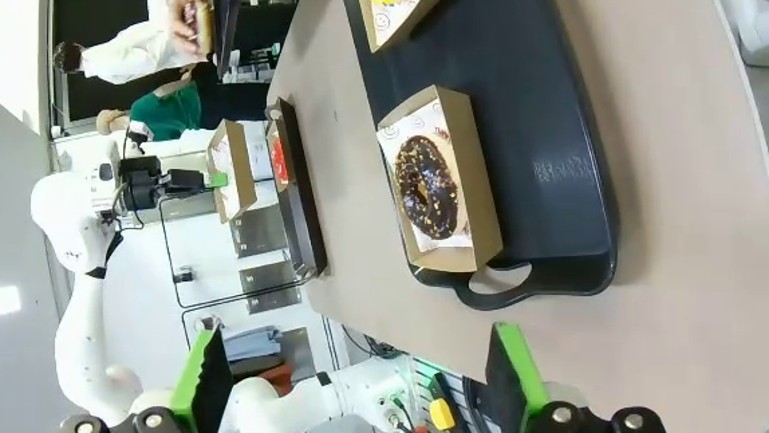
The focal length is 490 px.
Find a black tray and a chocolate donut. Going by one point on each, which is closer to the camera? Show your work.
Black tray: at (493, 44), depth ≈ 33.1 cm
Chocolate donut: at (428, 185), depth ≈ 40.7 cm
Compare the depths: 33.1 < 40.7
Closer: black tray
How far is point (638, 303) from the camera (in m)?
0.248
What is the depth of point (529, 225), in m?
0.336
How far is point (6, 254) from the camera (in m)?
2.691
